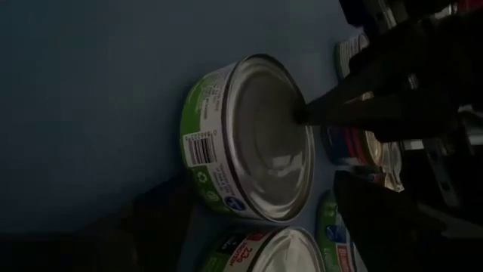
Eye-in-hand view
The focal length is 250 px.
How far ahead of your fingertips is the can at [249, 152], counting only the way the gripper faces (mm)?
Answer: Approx. 6 millimetres.
